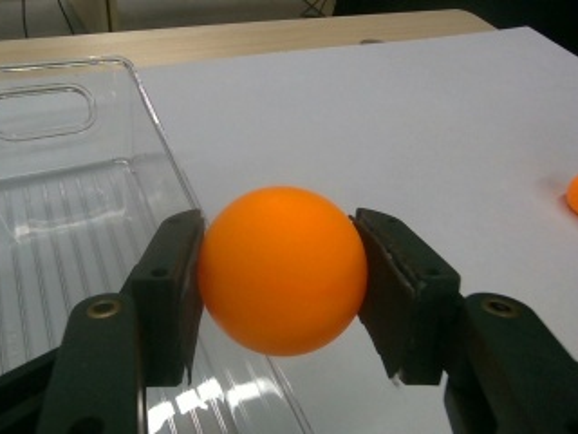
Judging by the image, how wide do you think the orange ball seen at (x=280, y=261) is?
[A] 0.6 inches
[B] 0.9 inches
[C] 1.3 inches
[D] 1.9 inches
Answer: C
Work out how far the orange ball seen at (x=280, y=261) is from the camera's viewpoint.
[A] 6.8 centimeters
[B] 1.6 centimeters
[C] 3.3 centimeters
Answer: A
